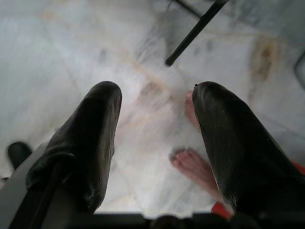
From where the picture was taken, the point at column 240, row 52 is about 794 mm away.
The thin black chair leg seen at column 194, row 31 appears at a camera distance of 524 mm.
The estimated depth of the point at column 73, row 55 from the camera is 621 mm.
